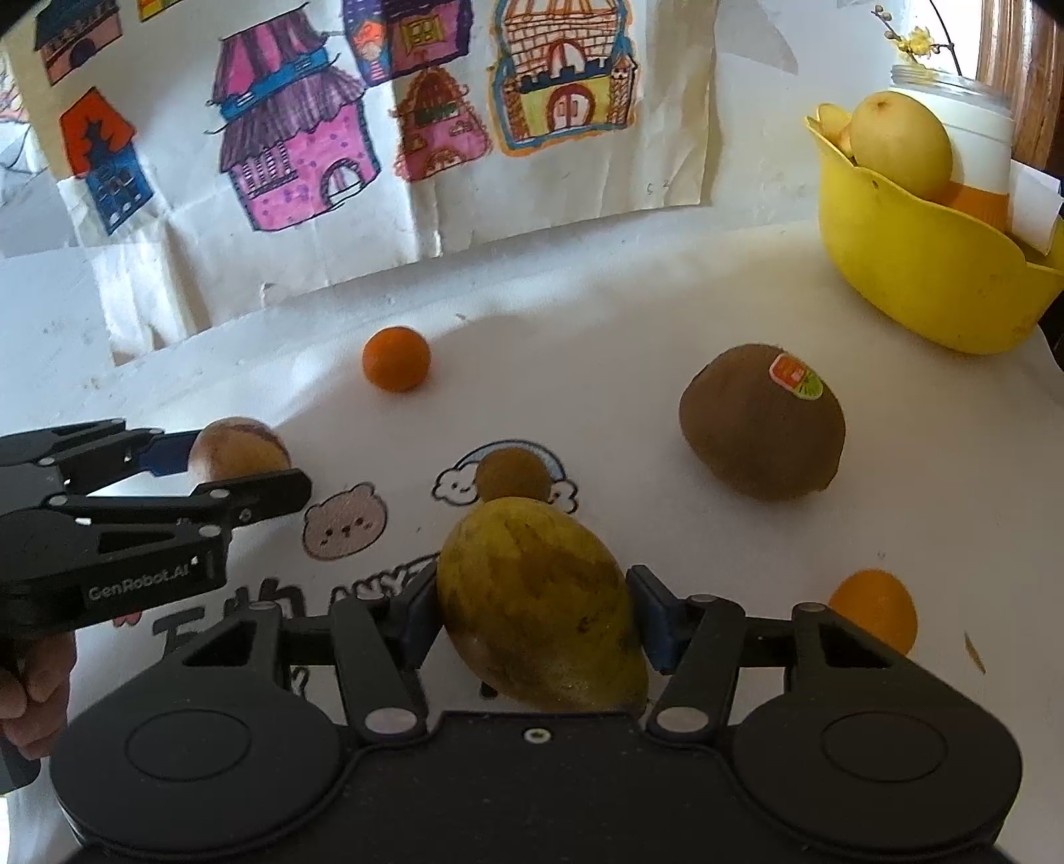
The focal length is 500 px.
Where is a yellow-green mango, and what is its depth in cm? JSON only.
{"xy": [539, 605], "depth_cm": 10.6}
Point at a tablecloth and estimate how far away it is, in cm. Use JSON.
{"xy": [599, 320], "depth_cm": 25.8}
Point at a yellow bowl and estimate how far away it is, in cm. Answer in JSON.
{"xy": [931, 280], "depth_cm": 18.5}
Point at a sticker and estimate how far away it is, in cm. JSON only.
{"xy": [796, 377], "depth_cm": 15.7}
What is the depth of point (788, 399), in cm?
15.4
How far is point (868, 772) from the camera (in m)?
0.039
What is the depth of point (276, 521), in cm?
19.6
